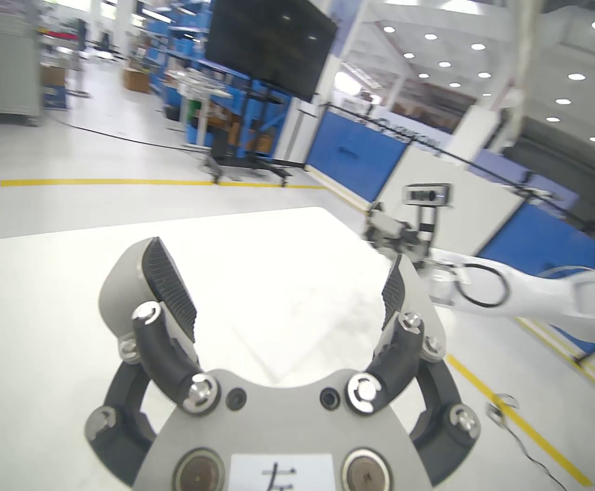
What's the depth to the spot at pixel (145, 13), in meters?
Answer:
Roughly 4.331 meters.
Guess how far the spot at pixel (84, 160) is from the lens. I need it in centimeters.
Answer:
The spot at pixel (84, 160) sits about 178.6 centimeters away.
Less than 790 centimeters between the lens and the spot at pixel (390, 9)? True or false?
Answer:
True
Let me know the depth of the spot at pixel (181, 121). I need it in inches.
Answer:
Roughly 144.2 inches.
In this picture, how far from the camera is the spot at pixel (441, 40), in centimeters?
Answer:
Estimated at 385.8 centimeters.
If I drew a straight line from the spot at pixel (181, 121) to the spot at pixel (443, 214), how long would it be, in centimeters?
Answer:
Roughly 420.5 centimeters.
